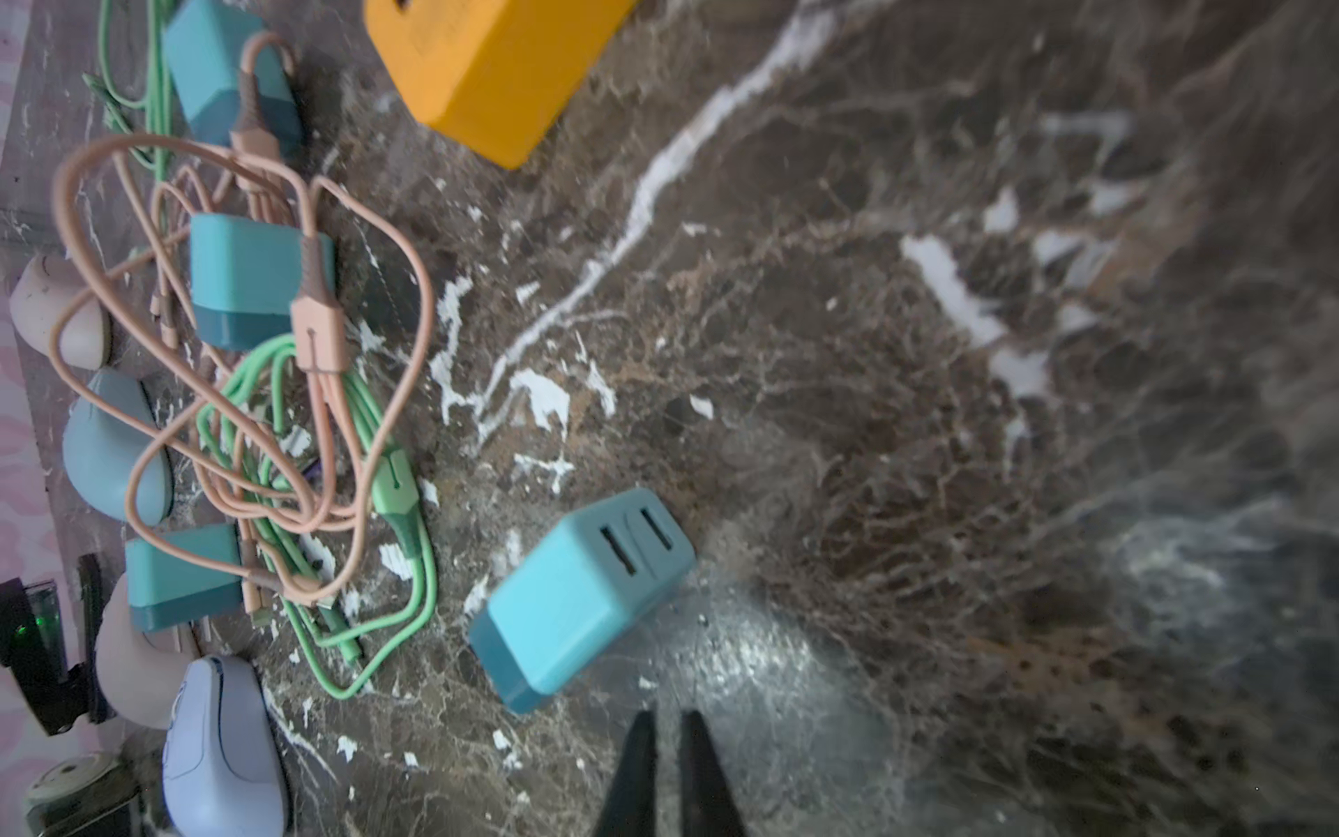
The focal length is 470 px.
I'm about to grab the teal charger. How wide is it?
2.6 cm.

